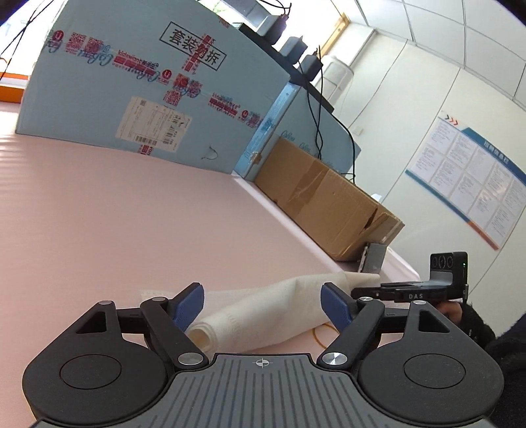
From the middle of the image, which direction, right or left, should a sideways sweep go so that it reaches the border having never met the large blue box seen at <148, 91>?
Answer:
right
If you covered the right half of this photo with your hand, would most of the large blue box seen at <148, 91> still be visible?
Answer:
yes
